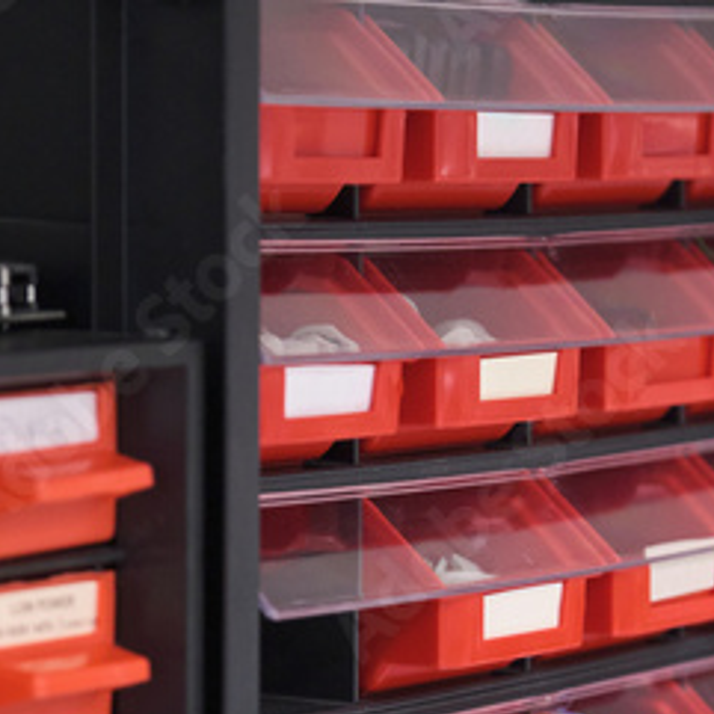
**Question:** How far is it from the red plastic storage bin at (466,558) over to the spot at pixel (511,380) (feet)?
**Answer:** 0.3 ft

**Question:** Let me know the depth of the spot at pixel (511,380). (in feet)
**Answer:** 5.4 ft

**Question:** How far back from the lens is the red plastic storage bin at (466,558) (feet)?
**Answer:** 5.4 ft

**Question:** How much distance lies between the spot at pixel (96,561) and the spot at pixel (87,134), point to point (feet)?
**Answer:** 0.6 ft

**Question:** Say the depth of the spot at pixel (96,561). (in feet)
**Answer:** 4.9 ft

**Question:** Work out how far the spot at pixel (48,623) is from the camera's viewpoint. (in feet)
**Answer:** 4.8 ft

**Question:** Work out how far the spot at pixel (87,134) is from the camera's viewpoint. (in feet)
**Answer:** 5.0 ft

